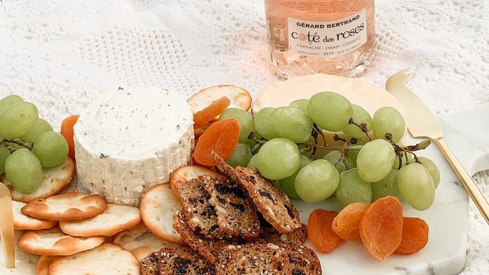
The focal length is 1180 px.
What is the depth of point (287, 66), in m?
0.887
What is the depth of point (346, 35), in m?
0.849
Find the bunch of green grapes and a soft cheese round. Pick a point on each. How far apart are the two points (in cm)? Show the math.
Bunch of green grapes: pixel (335, 166), depth ≈ 69.5 cm
Soft cheese round: pixel (132, 142), depth ≈ 69.4 cm
Offset across the image ≈ 12.0 cm
Depth offset = 69.5 - 69.4 = 0.1 cm
Distance = √(offset across the image² + depth offset²) = √(12.0² + 0.1²) = 12.0 cm
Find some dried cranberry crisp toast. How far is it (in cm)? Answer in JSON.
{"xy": [263, 195], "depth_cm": 65.3}
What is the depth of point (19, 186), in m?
0.696
